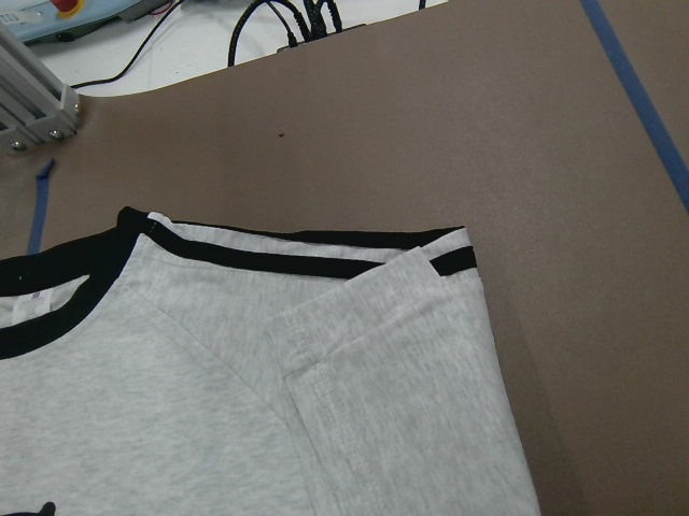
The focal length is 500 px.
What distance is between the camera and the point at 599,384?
0.757 ft

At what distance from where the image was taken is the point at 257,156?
0.335 meters

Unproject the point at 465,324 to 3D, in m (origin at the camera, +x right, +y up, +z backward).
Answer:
(0.058, -0.033, -0.241)

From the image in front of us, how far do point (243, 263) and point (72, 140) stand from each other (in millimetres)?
191

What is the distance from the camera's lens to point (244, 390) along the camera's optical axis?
0.265 m

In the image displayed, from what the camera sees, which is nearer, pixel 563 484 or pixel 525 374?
pixel 563 484

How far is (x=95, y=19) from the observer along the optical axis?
0.587 m

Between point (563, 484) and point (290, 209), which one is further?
point (290, 209)

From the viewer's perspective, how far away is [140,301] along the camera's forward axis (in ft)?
0.993

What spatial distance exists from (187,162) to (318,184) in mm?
99

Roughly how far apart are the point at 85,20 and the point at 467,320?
1.945 feet

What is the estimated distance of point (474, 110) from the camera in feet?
1.024

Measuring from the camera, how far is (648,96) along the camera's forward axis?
28.9 centimetres

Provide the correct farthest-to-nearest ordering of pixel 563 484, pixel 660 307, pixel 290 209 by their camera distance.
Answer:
pixel 290 209, pixel 660 307, pixel 563 484

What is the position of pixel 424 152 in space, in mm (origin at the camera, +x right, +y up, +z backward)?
(49, 64, -307)

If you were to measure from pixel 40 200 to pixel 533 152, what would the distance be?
339 mm

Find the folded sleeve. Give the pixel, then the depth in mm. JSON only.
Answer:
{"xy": [387, 354], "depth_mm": 252}

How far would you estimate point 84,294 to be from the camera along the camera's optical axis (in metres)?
0.315
